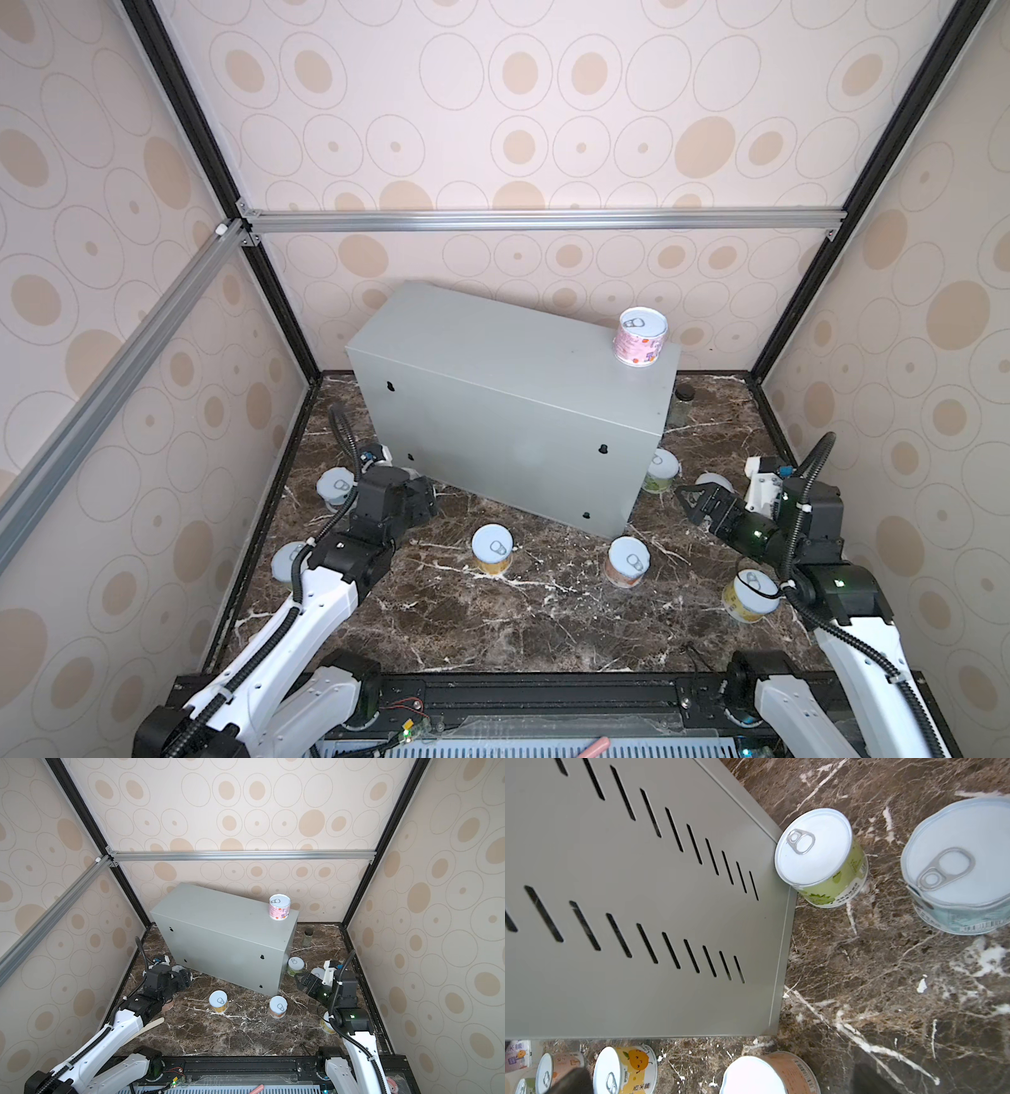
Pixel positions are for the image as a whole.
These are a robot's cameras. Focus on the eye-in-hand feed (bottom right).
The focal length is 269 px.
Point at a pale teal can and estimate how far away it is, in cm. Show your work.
Location: (976, 873)
Edge pixels: (955, 802), (1009, 923)
Size in pixels = sqrt((1009 - 955)^2 + (923 - 802)^2) = 133 px
Real size ≈ 8.9 cm
Depth = focal length * real size / size in pixels = 269 * 8.9 / 133 = 18.0 cm
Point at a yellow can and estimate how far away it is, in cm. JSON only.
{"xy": [628, 1075], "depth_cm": 37.1}
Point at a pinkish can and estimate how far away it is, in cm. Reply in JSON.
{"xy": [516, 1054], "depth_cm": 40.6}
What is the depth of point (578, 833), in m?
0.141
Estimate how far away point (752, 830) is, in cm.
25.6
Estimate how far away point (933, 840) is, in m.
0.191
